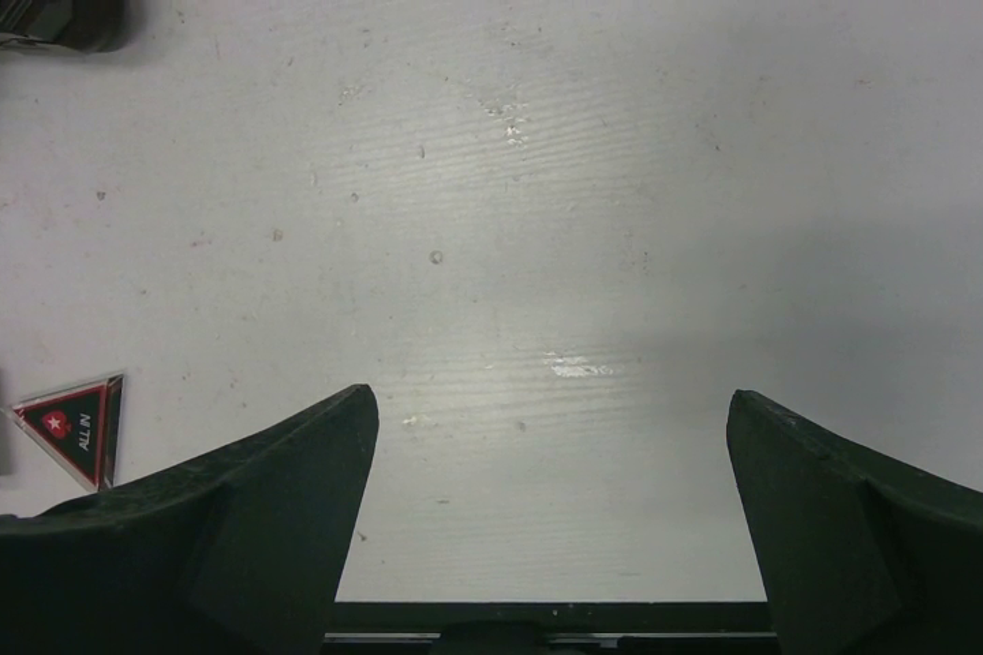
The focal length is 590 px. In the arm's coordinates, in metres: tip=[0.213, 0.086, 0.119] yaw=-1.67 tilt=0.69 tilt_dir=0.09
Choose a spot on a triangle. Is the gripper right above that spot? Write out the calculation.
Triangle: pixel (70, 419)
Where the gripper would land: (594, 317)
Gap right in the picture ≈ -0.272 m
Gap up in the picture ≈ -0.060 m
Picture right, in the arm's axes = (cos(yaw), sin(yaw)) = (cos(-1.67), sin(-1.67)) = (-0.099, -0.995)
Picture up, in the arm's axes = (-sin(yaw), cos(yaw)) = (0.995, -0.099)
Move = gap right × picture right + gap up × picture up = -0.272 × (-0.099, -0.995) + (-0.060) × (0.995, -0.099) = (-0.033, 0.277) m
Goal = tip + move = (0.213, 0.086) + (-0.033, 0.277) = (0.180, 0.363) m
Length of the move = √((-0.033)² + 0.277²) = 0.279 m
Lined up (within 0.02 m)? 0.279 ≥ 0.02, so no
